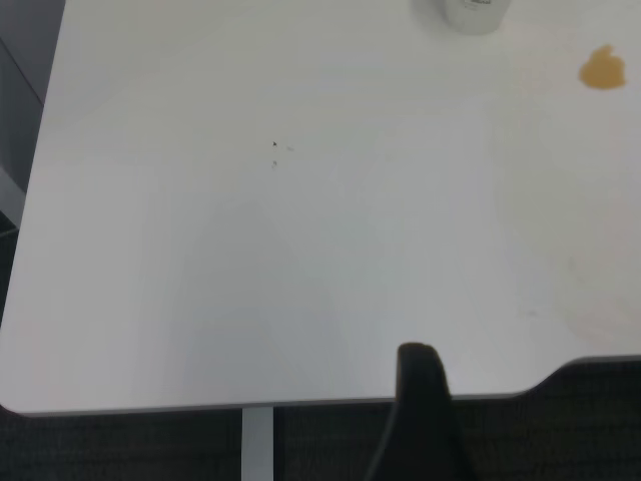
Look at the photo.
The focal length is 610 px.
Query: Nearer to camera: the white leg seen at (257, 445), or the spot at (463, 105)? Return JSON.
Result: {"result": "spot at (463, 105)"}
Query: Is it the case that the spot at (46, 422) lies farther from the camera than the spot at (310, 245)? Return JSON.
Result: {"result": true}
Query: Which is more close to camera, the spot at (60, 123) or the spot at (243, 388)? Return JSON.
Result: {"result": "spot at (243, 388)"}
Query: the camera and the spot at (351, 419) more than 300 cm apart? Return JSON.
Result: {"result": false}
